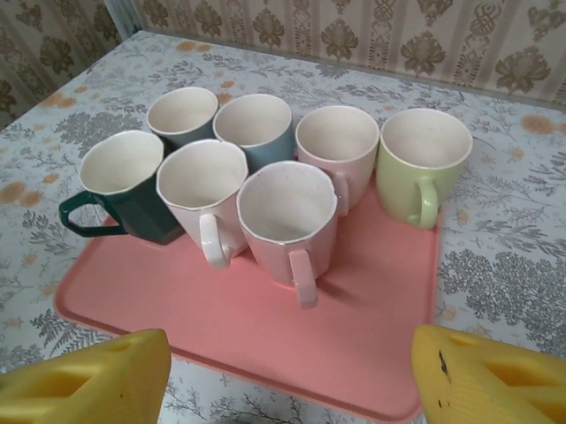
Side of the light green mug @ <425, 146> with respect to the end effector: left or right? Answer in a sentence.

Horizontally, the light green mug @ <425, 146> is offset from the gripper to the right.

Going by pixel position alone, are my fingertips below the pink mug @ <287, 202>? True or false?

True.

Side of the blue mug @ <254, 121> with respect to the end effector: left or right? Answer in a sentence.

Horizontally, the blue mug @ <254, 121> is offset from the gripper to the left.

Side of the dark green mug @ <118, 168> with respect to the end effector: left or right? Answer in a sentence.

Horizontally, the dark green mug @ <118, 168> is offset from the gripper to the left.

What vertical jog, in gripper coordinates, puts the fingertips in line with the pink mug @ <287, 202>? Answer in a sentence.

The up/down offset of the pink mug @ <287, 202> from the tool axis, in the tool frame, is 5.7 cm down.

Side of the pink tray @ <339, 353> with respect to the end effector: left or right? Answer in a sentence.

Horizontally, the pink tray @ <339, 353> is offset from the gripper to the right.

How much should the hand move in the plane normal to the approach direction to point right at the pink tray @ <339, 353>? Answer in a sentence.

The sideways and vertical offset from the gripper's axis to the pink tray @ <339, 353> is 4.8 cm right and 17.6 cm down.

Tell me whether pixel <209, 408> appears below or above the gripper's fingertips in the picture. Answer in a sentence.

In the picture, pixel <209, 408> is below the gripper's fingertips.

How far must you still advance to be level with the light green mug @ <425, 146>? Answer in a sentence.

The forward offset of the light green mug @ <425, 146> from the gripper's fingertips along the gripper's pointing direction is 27.9 cm.

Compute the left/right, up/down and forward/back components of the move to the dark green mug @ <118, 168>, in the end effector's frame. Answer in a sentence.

The TCP reaches the dark green mug @ <118, 168> after a tool-frame translation of 17.2 cm left, 3.8 cm down and 27.4 cm forward.

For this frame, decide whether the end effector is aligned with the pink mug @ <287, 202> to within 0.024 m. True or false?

False

